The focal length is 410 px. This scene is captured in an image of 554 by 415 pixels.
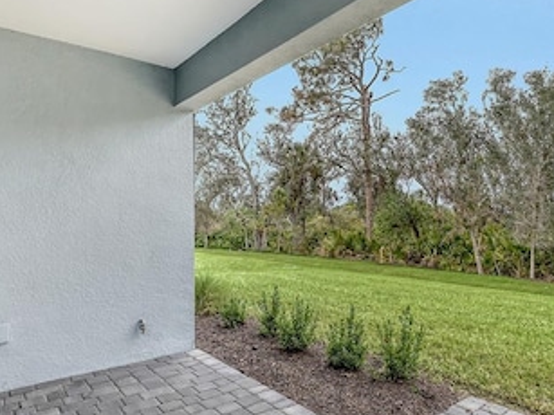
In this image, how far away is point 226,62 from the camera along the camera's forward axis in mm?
3530

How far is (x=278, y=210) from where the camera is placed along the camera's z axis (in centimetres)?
1544

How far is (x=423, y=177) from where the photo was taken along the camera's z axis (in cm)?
1122

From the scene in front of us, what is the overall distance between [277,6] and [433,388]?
3.20 metres

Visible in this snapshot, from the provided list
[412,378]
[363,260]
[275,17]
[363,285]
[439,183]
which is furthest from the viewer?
[363,260]

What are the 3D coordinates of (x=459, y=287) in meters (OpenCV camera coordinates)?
(3.70, 1.62, 7.72)

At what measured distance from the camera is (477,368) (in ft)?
11.9

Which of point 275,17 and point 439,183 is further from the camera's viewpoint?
point 439,183

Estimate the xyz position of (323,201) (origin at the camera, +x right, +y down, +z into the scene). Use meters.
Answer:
(1.80, -0.20, 14.60)

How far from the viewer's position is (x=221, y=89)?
3891mm

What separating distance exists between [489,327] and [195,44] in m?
4.66

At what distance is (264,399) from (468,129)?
30.2 feet

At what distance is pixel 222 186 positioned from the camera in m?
17.2

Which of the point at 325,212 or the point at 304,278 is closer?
the point at 304,278

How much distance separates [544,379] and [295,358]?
2391 mm

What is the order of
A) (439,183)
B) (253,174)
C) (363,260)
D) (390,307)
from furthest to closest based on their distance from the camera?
(253,174) → (363,260) → (439,183) → (390,307)

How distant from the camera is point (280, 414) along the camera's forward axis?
10.0ft

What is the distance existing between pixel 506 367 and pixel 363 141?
10103 millimetres

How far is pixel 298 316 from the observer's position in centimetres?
458

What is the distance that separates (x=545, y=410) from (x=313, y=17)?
127 inches

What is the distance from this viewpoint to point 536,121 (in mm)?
8809

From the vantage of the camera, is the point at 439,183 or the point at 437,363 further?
the point at 439,183

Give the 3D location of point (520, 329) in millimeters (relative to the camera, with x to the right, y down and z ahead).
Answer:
(3130, 1563, 4735)
